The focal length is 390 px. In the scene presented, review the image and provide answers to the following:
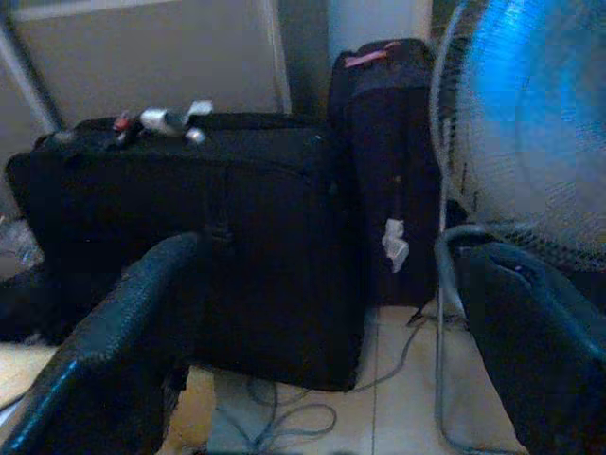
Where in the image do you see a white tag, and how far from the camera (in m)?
(396,243), 0.881 m

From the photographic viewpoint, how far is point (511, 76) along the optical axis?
427 mm

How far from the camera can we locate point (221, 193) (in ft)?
2.117

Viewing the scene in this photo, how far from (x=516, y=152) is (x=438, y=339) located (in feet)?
1.383

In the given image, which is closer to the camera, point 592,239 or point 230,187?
point 592,239

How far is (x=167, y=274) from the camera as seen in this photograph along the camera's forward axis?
73mm

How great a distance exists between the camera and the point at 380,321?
1082 mm

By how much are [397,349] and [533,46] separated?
30.93 inches

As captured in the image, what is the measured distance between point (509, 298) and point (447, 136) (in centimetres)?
45.2

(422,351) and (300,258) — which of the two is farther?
(422,351)

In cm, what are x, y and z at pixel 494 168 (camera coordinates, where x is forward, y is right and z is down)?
(48.8, 23.9, -7.4)

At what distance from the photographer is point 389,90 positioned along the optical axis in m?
0.722

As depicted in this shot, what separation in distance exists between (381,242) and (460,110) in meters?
0.495

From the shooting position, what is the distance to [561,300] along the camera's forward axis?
69 mm

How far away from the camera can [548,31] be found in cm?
39.9

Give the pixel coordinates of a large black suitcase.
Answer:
(189, 228)

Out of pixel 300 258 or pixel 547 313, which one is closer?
pixel 547 313

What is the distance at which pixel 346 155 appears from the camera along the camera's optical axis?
0.767 meters

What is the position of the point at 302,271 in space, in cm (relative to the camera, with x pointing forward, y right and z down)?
(68.4, -0.7, 7.9)
